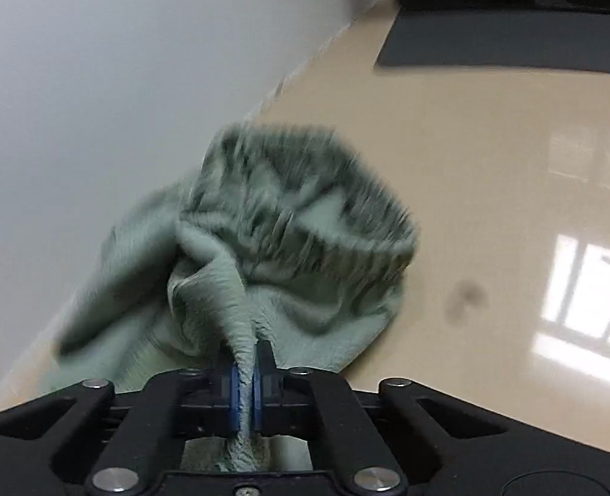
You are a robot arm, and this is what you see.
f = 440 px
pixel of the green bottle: no green bottle visible
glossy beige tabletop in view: yes
